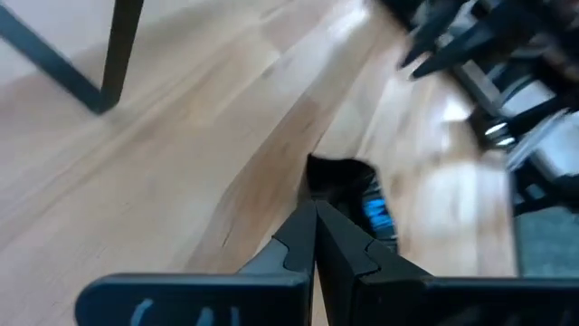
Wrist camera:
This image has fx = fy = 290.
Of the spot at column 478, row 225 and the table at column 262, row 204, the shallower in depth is the table at column 262, row 204.
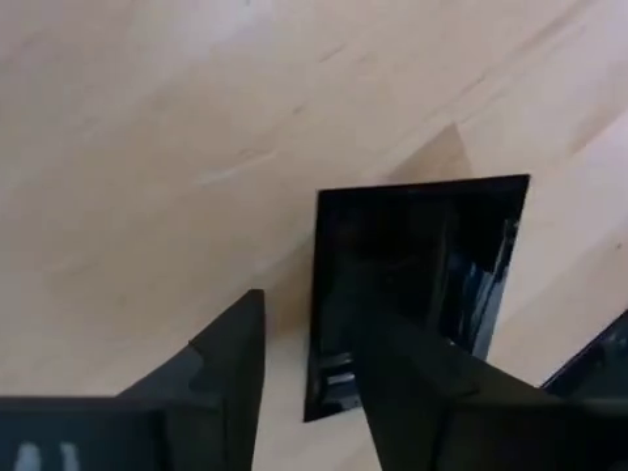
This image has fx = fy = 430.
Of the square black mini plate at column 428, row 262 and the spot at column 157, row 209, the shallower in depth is the spot at column 157, row 209.
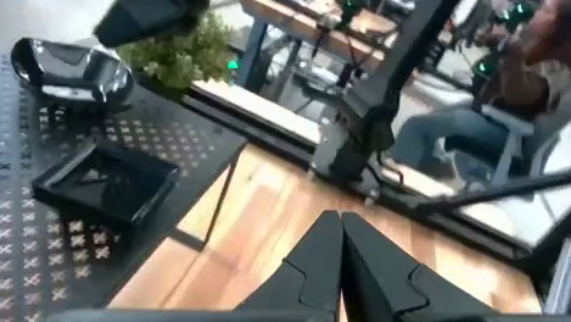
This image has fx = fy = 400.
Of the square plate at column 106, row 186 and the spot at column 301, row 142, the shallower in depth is the square plate at column 106, row 186.
